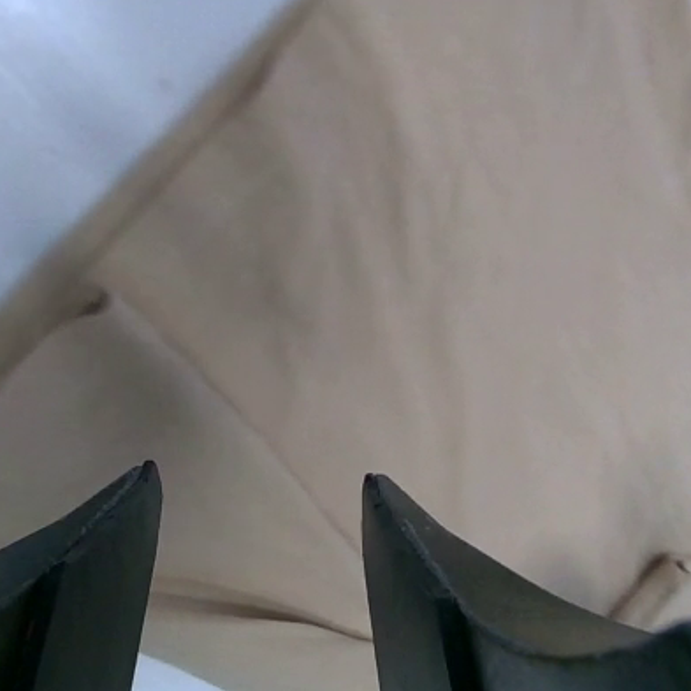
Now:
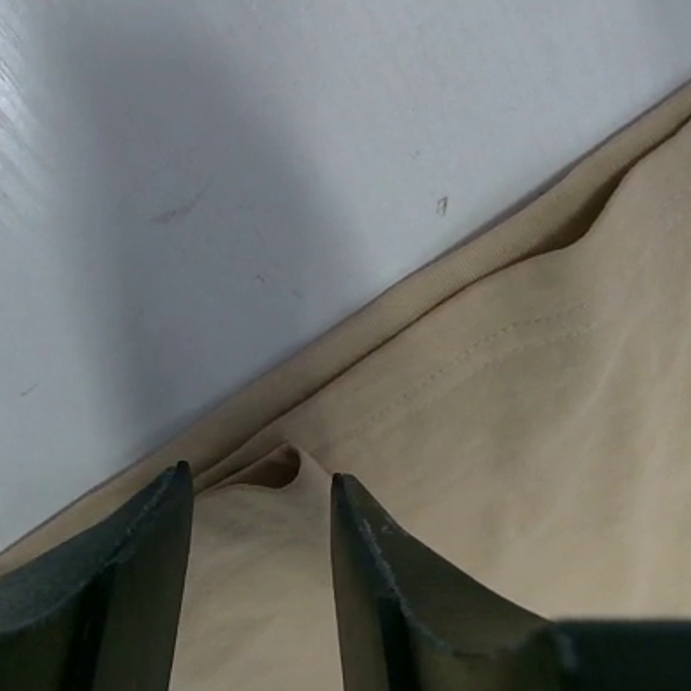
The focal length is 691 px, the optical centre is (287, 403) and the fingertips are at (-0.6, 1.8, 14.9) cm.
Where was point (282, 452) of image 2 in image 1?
[97, 295]
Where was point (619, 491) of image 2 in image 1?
[370, 313]
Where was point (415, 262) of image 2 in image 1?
[158, 128]
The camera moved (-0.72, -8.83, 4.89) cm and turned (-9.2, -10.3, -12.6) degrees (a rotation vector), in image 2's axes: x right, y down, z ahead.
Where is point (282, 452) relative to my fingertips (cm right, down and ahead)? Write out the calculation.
Same point in image 1: (97, 295)
Lens distortion: small
Without the rotation = (97, 295) rotated by (9.2, 10.3, 12.6) degrees = (260, 157)
Parallax in y = 157 - 452 = -295 px
Pixels from centre = 157 - 403 = -246 px
Depth = (focal length * move down - pixels from centre * move ahead) / parallax = (691 * (-8.83) - (-246) * 4.89) / (-295) = (-6101.53 - (-1202.94)) / (-295) = -4898.59 / (-295) = 16.6 cm
Right of the camera = (x - centre x) * depth / focal length = (282 - 287) * 16.6 / 691 = -0.1 cm
Down from the camera = (y - centre y) * depth / focal length = (452 - 403) * 16.6 / 691 = 1.2 cm
From the fingertips = (right, down, depth) - fingertips = (-0.1, 1.2, 16.6) - (-0.6, 1.8, 14.9) = (0.5, -0.6, 1.7) cm
Would the fingertips close on that exact spot? no
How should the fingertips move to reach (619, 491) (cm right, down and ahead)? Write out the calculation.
Same point in image 1: (370, 313)
Lens distortion: small
Without the rotation = (370, 313) rotated by (9.2, 10.3, 12.6) degrees = (537, 228)
Parallax in y = 228 - 491 = -263 px
Pixels from centre = 228 - 403 = -175 px
Depth = (focal length * move down - pixels from centre * move ahead) / parallax = (691 * (-8.83) - (-175) * 4.89) / (-263) = (-6101.53 - (-855.75)) / (-263) = -5245.78 / (-263) = 19.9 cm
Right of the camera ≈ 9.7 cm
Down from the camera ≈ 2.6 cm
From the fingertips = (right, down, depth) - fingertips = (9.7, 2.6, 19.9) - (-0.6, 1.8, 14.9) = (10.3, 0.8, 5.0) cm
Would the fingertips close on that exact spot? no
